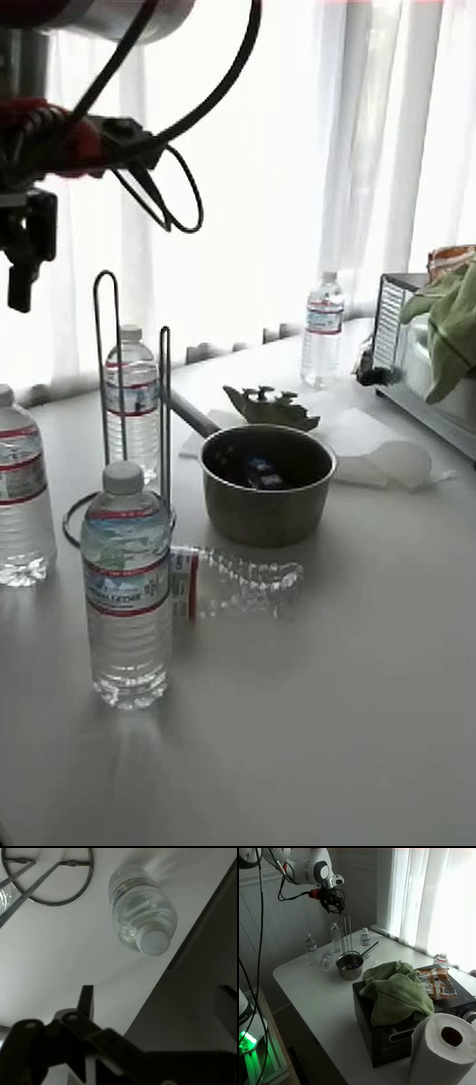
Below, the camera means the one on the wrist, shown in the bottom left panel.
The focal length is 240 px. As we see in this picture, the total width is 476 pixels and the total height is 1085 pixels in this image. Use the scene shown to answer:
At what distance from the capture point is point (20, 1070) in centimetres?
8.1

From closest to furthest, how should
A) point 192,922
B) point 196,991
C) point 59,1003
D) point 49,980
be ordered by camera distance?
point 192,922 → point 49,980 → point 59,1003 → point 196,991

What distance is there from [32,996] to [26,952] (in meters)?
0.102

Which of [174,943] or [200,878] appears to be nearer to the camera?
[200,878]

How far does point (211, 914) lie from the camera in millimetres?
1089

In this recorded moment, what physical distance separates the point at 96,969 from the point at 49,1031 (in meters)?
0.336

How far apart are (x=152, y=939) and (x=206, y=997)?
79.1cm

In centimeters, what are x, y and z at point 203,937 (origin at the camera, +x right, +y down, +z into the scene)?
(37.3, -12.7, 108.1)

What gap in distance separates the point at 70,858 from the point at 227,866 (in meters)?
0.231

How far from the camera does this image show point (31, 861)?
32.1 centimetres

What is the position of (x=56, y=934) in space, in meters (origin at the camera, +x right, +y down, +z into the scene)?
(-0.106, -0.054, 0.406)

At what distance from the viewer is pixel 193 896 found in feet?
1.272

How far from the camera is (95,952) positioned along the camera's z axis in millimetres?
427

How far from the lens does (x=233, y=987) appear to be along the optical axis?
2.628ft

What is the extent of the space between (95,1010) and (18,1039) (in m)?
0.408

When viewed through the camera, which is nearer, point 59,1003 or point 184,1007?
point 59,1003

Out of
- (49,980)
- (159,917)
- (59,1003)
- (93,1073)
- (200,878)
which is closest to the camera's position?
(93,1073)

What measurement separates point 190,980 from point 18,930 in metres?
0.823

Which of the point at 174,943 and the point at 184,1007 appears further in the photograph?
the point at 184,1007

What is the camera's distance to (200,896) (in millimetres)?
388

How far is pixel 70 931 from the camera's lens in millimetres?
404

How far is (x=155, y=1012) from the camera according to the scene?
46.73 inches

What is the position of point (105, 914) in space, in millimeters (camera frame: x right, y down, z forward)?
(-22, -85, 391)
